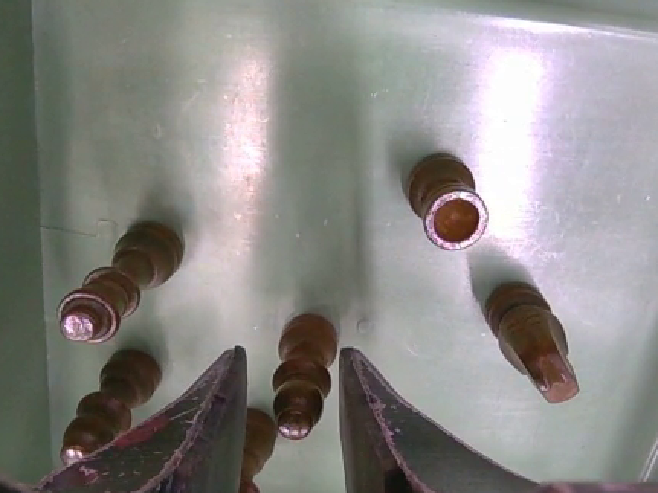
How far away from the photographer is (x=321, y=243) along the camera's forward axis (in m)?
0.164

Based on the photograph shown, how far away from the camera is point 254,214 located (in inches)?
6.38

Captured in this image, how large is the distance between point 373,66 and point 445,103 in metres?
0.020

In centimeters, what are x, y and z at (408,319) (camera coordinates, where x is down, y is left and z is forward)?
(2.1, -2.2, 17.0)

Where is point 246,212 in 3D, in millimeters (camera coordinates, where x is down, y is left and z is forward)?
(-9, 22, 162)

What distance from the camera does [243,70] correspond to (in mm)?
149

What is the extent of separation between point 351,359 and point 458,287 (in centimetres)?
4.9

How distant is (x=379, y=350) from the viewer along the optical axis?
0.571 feet

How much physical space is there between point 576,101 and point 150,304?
0.126 meters

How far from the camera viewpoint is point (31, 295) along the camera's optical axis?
166 mm

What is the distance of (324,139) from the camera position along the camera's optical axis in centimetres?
15.4

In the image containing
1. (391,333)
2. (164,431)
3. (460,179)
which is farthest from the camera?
(391,333)

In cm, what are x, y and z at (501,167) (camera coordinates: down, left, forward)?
(-2.0, -4.4, 15.4)

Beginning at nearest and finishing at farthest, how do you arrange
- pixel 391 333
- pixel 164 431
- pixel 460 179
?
pixel 164 431, pixel 460 179, pixel 391 333

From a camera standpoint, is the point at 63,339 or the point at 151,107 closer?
the point at 151,107

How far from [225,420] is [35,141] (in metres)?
0.102

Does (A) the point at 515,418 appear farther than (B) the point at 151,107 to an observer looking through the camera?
Yes

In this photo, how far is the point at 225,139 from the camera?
15.6 cm

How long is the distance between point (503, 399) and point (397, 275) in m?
0.051

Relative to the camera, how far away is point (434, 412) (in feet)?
0.592

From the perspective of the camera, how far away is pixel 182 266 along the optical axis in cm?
16.8

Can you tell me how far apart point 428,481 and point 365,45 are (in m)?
0.107

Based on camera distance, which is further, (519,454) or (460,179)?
(519,454)
